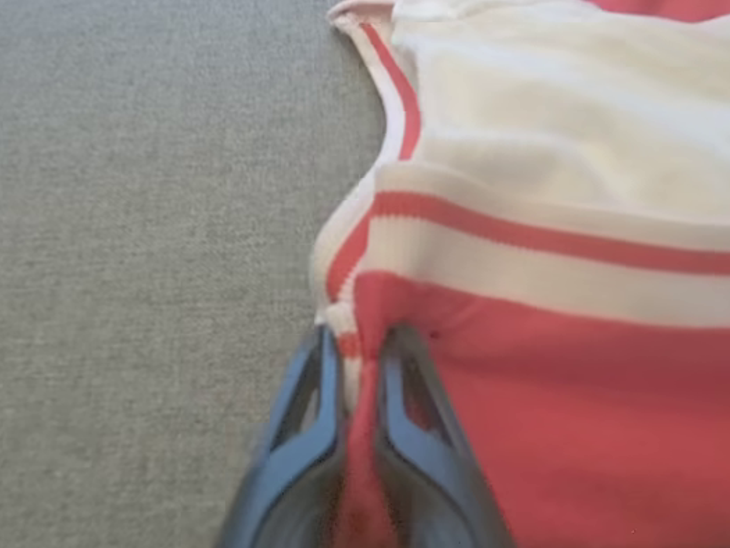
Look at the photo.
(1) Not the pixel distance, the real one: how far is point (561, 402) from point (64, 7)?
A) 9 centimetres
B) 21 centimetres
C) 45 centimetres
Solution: B
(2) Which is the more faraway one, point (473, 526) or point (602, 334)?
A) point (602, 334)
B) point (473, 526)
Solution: A
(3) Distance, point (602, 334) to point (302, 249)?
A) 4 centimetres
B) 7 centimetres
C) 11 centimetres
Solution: B
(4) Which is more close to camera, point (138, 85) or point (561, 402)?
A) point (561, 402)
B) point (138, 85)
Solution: A
